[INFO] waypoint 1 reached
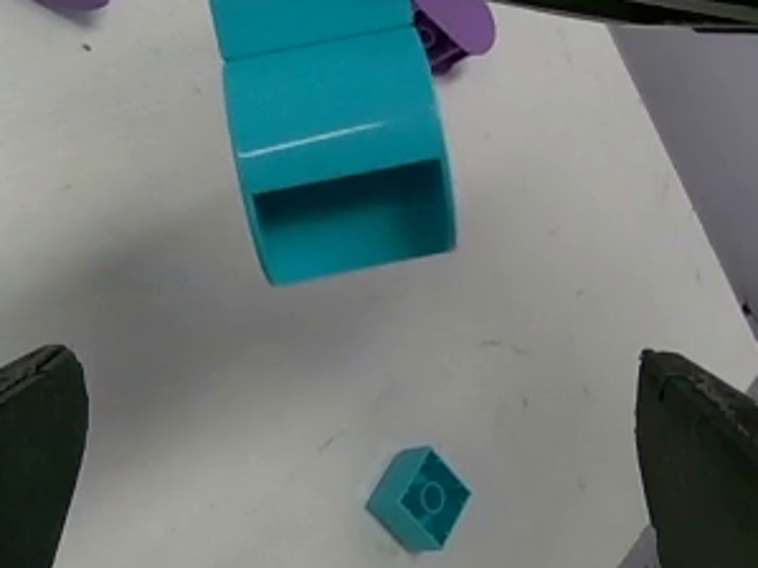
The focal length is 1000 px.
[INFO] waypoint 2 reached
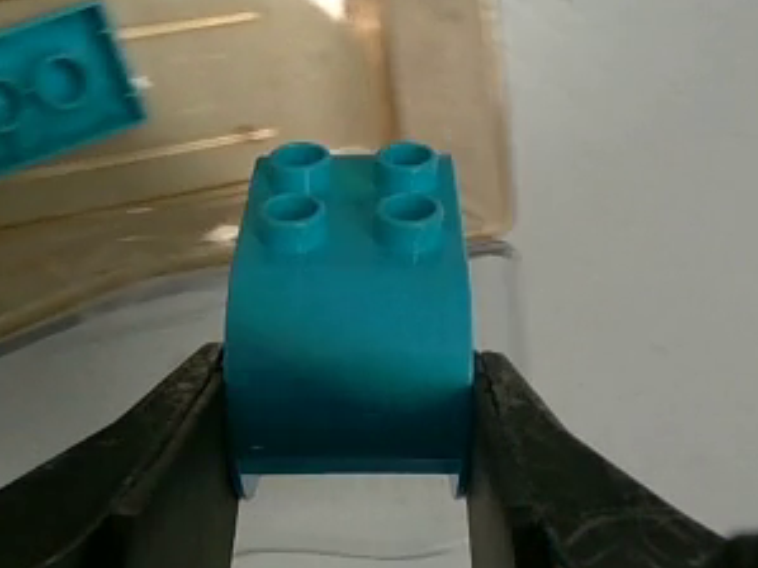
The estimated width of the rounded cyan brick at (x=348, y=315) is 3.2 cm.
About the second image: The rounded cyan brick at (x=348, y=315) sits 12.8 cm from the camera.
